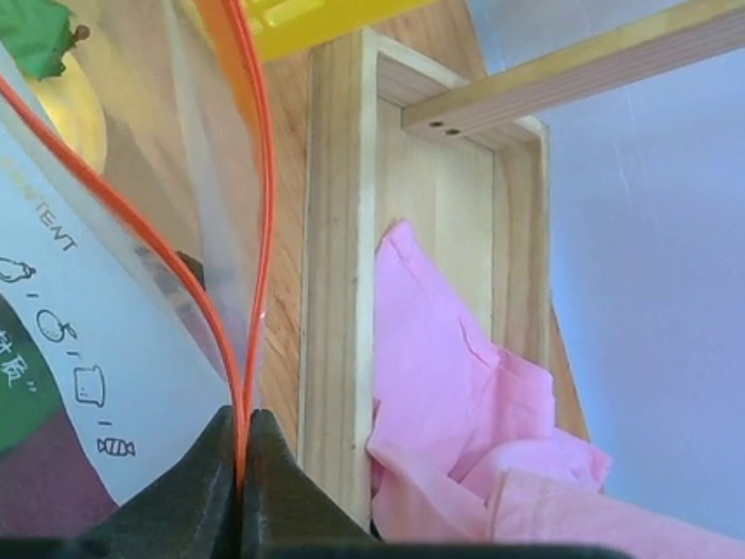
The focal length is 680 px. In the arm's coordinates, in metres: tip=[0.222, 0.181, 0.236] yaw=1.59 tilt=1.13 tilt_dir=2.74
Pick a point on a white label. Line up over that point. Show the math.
White label: pixel (138, 383)
Going straight down, the gripper lands at: (189, 424)
Error right in the picture: about -0.011 m
Error up in the picture: about 0.009 m
Picture right, in the arm's axes = (cos(yaw), sin(yaw)) = (cos(1.59), sin(1.59)) = (-0.019, 1.000)
Picture up, in the arm's axes = (-sin(yaw), cos(yaw)) = (-1.000, -0.019)
Move = error right * picture right + error up * picture up = -0.011 * (-0.019, 1.000) + 0.009 * (-1.000, -0.019) = (-0.009, -0.011) m
Target = tip + move = (0.222, 0.181) + (-0.009, -0.011) = (0.213, 0.170) m
Length of the move = sqrt((-0.009)^2 + (-0.011)^2) = 0.014 m
Already lined up (within 0.02 m)? 0.014 < 0.02, so yes
